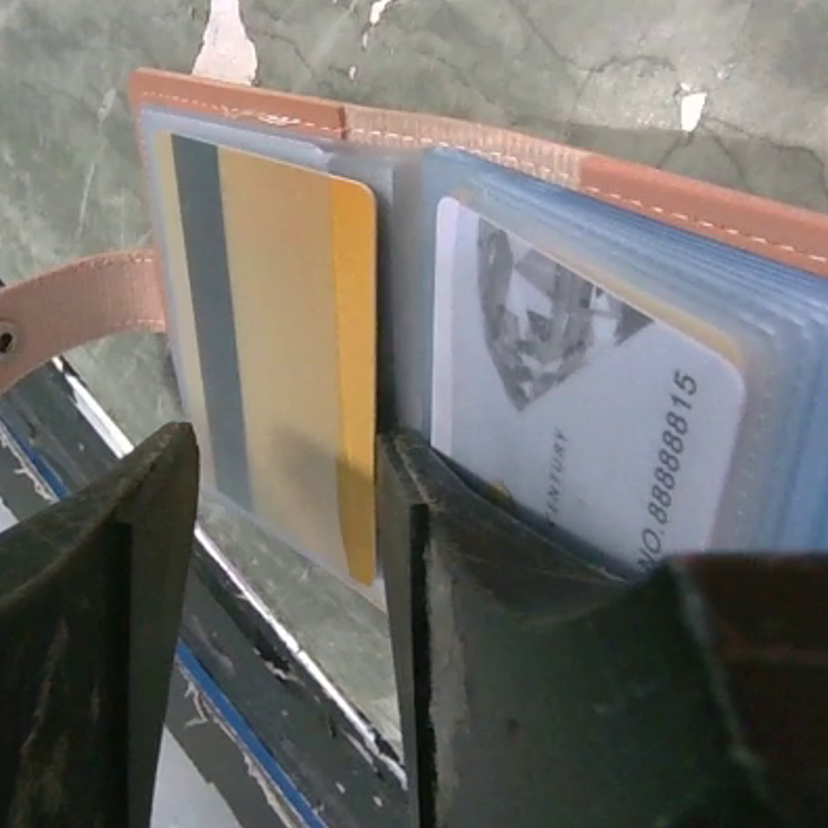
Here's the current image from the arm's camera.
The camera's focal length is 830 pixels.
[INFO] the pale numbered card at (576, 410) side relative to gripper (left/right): Right.
